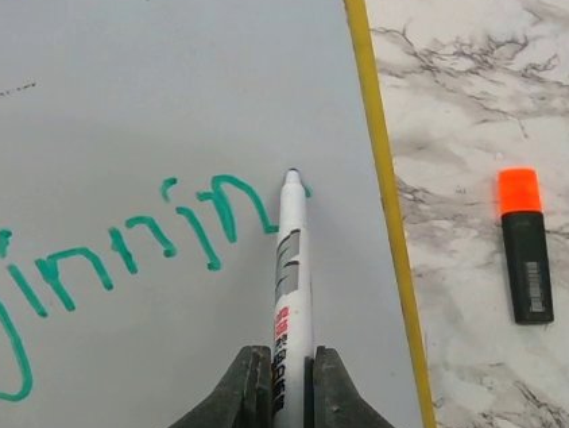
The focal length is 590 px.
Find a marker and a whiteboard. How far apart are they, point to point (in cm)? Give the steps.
Marker: pixel (521, 208), depth ≈ 38.3 cm
Whiteboard: pixel (41, 134), depth ≈ 16.8 cm
Gap across the image ≈ 21.3 cm
Depth gap = 38.3 − 16.8 = 21.5 cm
Straight-line distance = √(gap across the image² + depth gap²) = √(21.3² + 21.5²) = 30.3 cm
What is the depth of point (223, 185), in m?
0.190
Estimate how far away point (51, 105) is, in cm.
16.5
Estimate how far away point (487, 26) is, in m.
0.455
